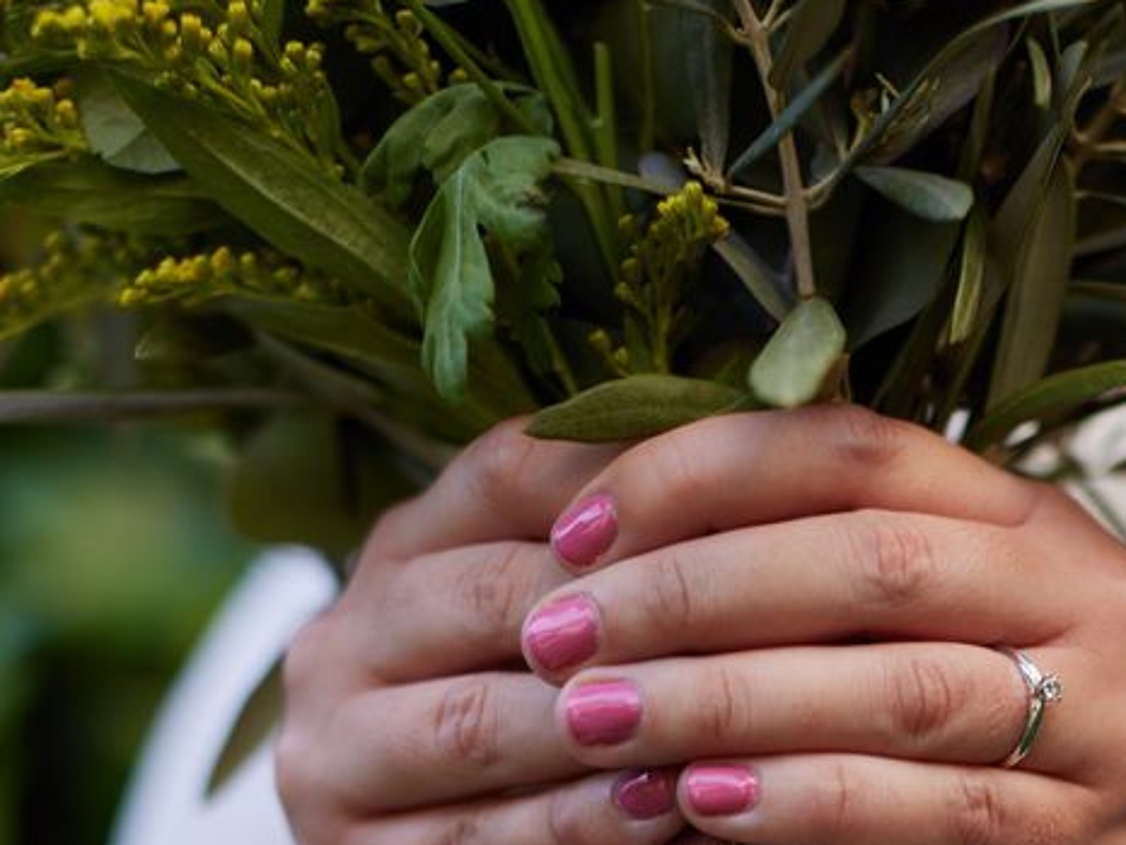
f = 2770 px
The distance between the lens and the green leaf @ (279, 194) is 0.462 meters.
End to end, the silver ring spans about 0.018 meters.
